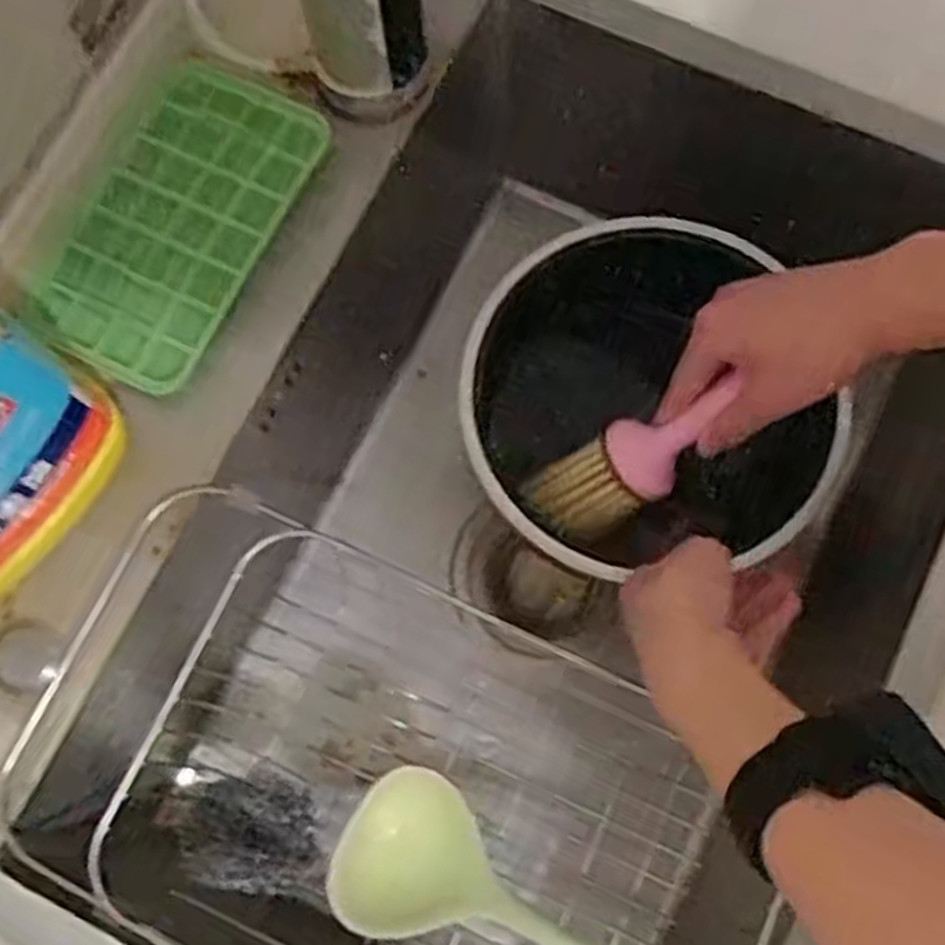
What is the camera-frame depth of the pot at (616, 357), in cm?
63.1
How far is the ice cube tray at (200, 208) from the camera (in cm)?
53.7
